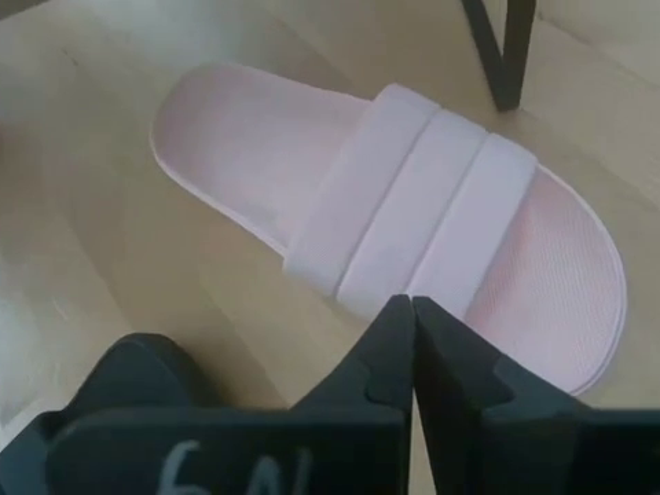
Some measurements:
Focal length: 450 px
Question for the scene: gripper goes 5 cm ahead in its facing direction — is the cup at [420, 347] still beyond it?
I don't see the cup anywhere in the frame.
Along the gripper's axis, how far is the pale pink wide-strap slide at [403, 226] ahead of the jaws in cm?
Looks like 6.6 cm.
